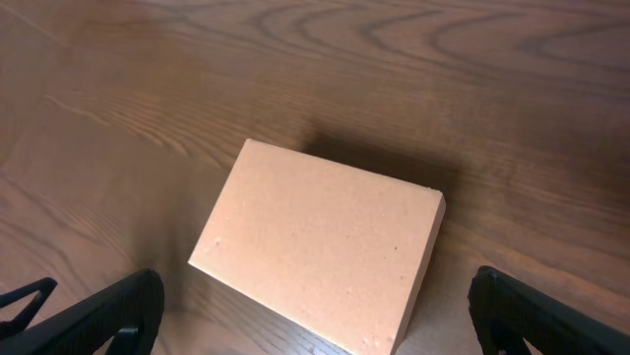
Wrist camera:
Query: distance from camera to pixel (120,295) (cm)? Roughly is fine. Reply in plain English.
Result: Measured from the camera, pixel (120,295) is 8 centimetres away.
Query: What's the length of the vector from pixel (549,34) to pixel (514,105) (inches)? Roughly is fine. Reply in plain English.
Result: Pixel (514,105) lies at a distance from pixel (549,34) of about 4 inches.
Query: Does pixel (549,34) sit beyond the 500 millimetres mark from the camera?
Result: no
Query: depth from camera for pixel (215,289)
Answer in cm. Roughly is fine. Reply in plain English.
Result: The distance from the camera to pixel (215,289) is 41 centimetres.
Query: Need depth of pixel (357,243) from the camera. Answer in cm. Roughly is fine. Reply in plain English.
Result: From the lens, pixel (357,243) is about 25 centimetres away.
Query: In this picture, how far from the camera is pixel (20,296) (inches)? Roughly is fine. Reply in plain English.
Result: Looking through the camera, pixel (20,296) is about 13 inches away.
